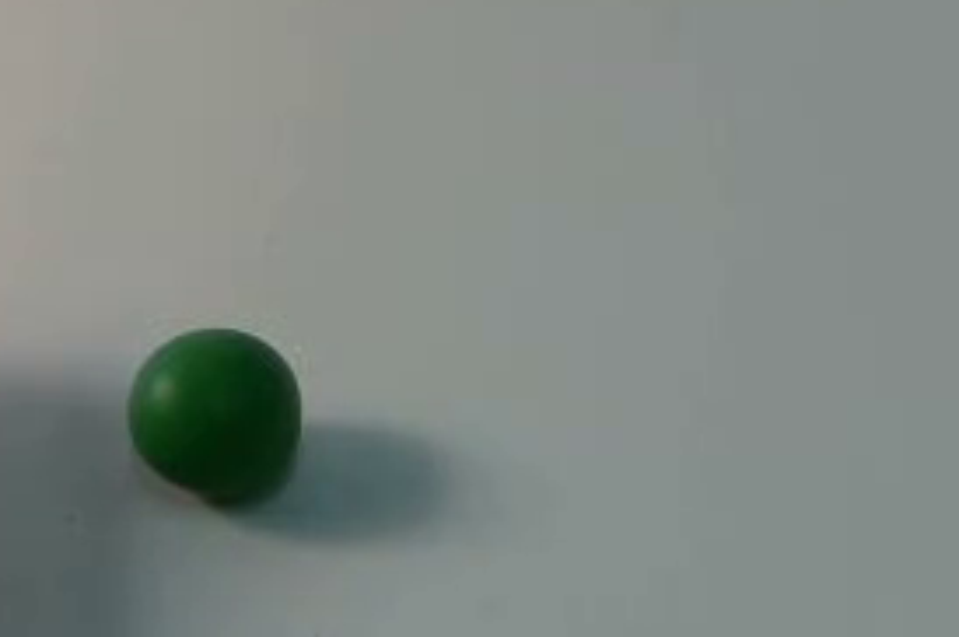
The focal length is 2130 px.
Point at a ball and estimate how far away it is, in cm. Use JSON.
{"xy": [211, 411], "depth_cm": 53.3}
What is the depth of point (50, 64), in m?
0.698
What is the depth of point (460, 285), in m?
0.609
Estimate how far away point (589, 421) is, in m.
0.568
